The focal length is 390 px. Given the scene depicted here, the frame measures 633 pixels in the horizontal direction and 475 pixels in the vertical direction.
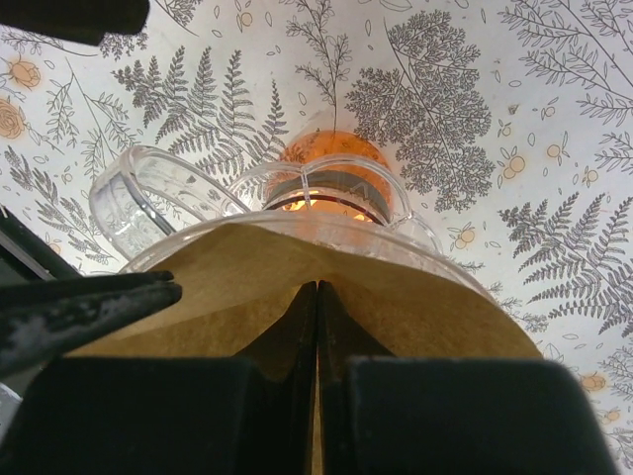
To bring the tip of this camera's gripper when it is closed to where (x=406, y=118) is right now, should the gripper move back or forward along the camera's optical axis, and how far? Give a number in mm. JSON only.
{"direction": "forward", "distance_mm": 110}

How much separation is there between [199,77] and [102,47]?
6.7 centimetres

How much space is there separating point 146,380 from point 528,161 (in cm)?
28.8

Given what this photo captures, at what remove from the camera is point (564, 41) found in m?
0.235

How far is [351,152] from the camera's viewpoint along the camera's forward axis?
266 mm

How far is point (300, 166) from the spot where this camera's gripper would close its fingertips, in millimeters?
136

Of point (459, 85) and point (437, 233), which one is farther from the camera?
point (437, 233)

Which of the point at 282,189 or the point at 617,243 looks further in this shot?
the point at 617,243

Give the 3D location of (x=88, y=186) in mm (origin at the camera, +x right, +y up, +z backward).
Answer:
(-178, 42, -295)

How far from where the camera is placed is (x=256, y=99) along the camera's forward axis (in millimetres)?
261

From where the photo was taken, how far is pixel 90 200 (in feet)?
0.948

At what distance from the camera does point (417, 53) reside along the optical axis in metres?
0.243

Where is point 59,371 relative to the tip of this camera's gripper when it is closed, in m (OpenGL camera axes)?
(-0.021, 0.008, 0.116)

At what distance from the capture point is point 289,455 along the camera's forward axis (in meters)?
0.060

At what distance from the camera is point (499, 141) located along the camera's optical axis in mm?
260

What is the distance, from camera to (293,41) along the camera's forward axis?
0.246 meters

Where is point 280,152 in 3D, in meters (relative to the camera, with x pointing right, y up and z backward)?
(-0.028, 0.063, -0.274)

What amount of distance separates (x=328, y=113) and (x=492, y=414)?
0.252m

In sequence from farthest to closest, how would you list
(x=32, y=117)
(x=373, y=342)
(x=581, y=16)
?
1. (x=32, y=117)
2. (x=581, y=16)
3. (x=373, y=342)

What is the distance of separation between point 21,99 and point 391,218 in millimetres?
276

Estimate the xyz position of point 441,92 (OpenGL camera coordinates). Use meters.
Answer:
(0.079, 0.097, -0.251)

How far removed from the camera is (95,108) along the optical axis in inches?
10.68

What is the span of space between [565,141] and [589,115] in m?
0.020

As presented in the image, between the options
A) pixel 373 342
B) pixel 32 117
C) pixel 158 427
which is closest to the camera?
pixel 158 427

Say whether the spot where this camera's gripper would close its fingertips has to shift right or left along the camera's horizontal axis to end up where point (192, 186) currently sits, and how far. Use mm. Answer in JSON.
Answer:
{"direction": "left", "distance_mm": 93}

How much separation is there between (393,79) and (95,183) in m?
0.227
